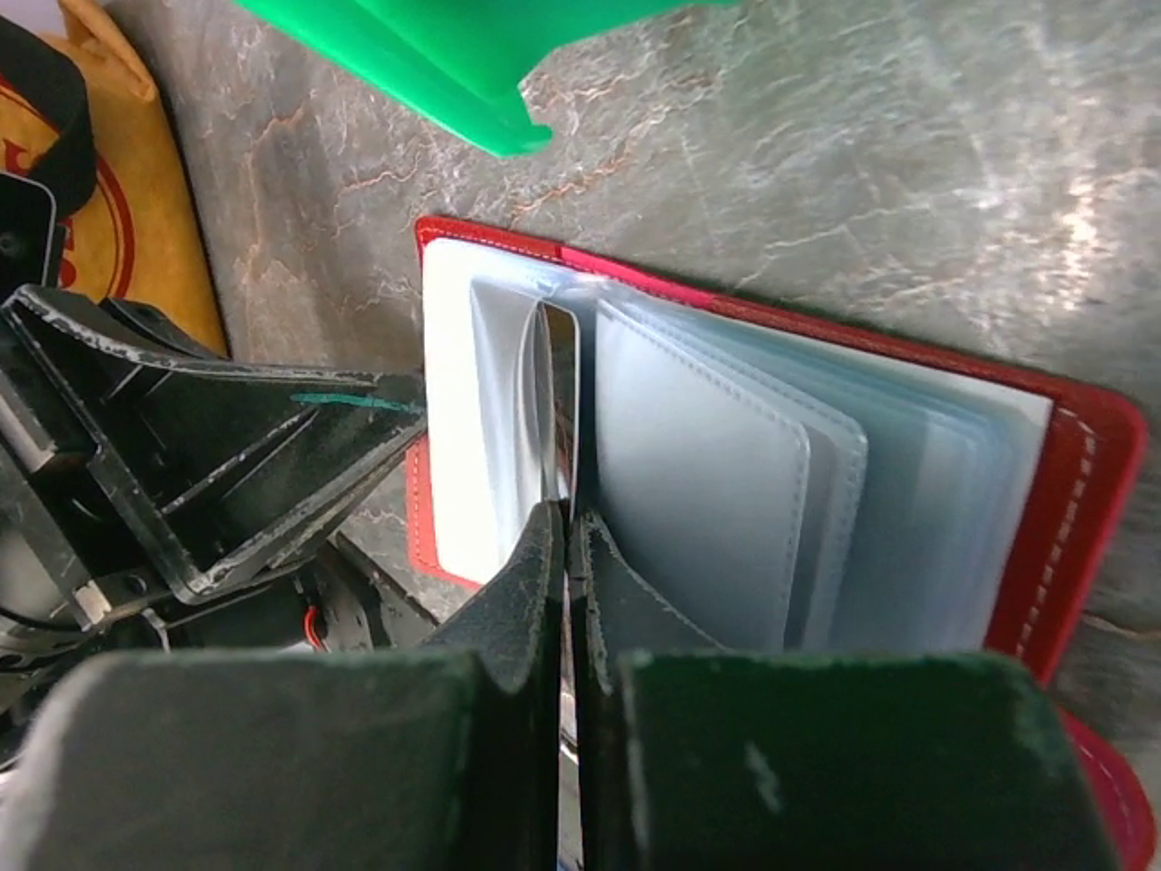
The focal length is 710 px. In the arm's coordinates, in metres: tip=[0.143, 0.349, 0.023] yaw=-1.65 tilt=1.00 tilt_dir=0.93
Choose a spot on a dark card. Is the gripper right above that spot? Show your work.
Dark card: pixel (561, 391)
Spot straight below the gripper: (617, 502)
Error right in the image ≈ -0.001 m
Error up in the image ≈ 0.028 m
Image right, in the arm's axes = (cos(yaw), sin(yaw)) = (cos(-1.65), sin(-1.65)) = (-0.079, -0.997)
Image up, in the arm's axes = (-sin(yaw), cos(yaw)) = (0.997, -0.079)
Move = error right × image right + error up × image up = -0.001 × (-0.079, -0.997) + 0.028 × (0.997, -0.079) = (0.028, -0.001) m
Target = tip + move = (0.143, 0.349) + (0.028, -0.001) = (0.171, 0.348) m
Length of the move = √(0.028² + (-0.001)²) = 0.028 m
Lined up (within 0.02 m)? 0.028 ≥ 0.02, so no
